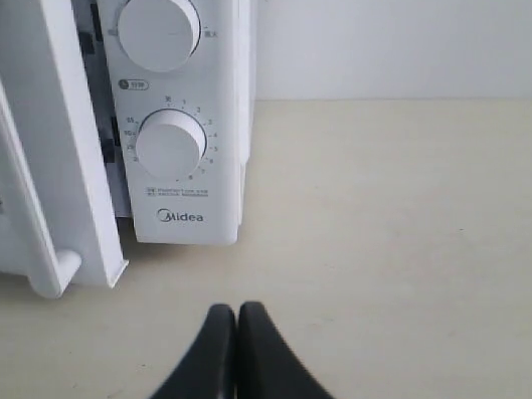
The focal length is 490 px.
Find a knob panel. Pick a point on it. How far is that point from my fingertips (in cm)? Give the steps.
Where the fingertips would meet: pixel (236, 338), depth: about 12.0 cm
Knob panel: pixel (171, 147), depth: about 32.3 cm
Forward = object depth - fingertip depth = 32.3 - 12.0 = 20.3 cm
Right of the fingertips: about -4.3 cm
Down from the fingertips: about -7.1 cm
Straight-line distance = sqrt(forward^2 + right^2 + down^2) = sqrt(20.3^2 + (-4.3)^2 + (-7.1)^2) = 21.9 cm
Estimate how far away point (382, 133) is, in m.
0.581
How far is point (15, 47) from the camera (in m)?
0.247
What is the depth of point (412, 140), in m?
0.563
